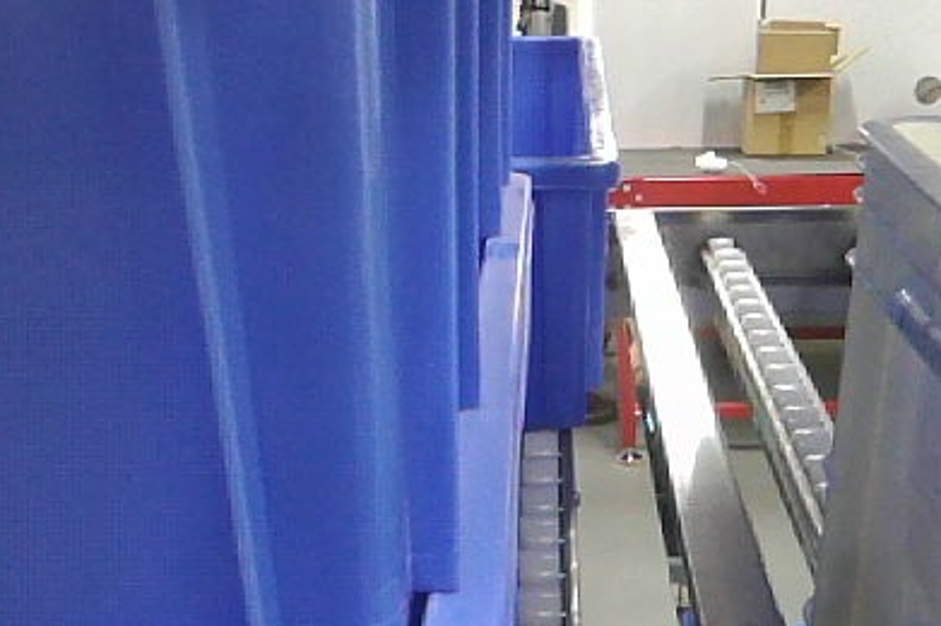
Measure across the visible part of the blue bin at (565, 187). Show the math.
Real size ≈ 25.2 cm
Edges: (565, 37), (565, 427)
Size in the image = 427 − 37 = 390 px
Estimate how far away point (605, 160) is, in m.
0.657
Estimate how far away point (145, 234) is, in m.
0.188
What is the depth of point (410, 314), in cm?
21.7
